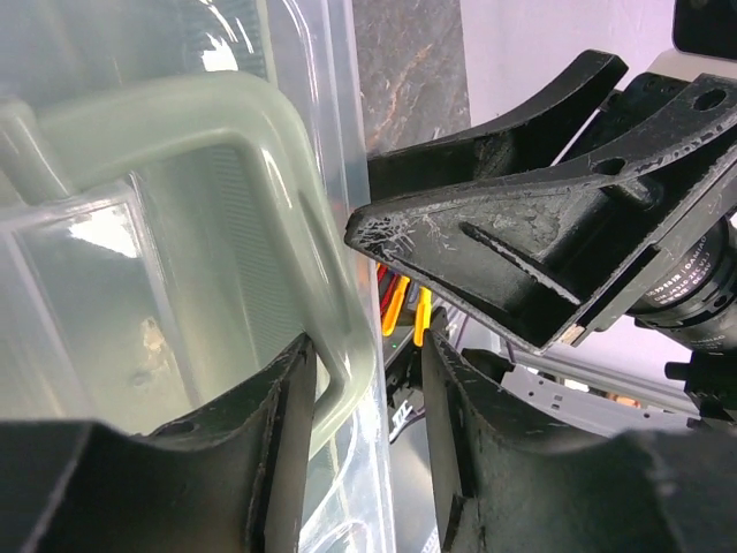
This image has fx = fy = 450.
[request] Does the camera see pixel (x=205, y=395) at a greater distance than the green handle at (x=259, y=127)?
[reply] yes
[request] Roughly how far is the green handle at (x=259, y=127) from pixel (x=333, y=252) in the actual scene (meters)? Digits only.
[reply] 0.044
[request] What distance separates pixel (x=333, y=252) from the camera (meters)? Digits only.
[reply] 0.146
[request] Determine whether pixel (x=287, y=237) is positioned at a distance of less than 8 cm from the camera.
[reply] no
